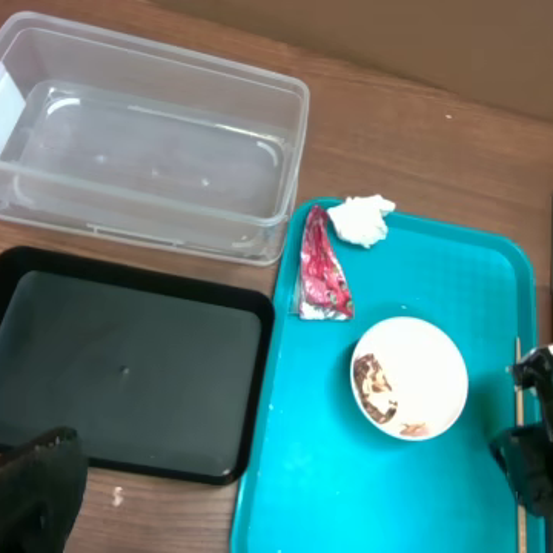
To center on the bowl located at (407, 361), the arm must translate right.
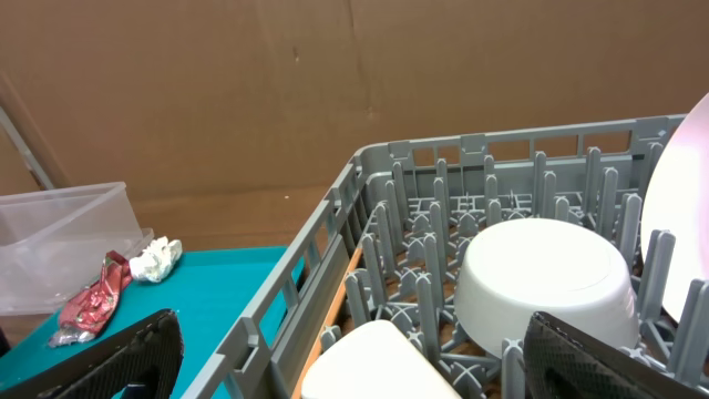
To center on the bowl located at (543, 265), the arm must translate right.
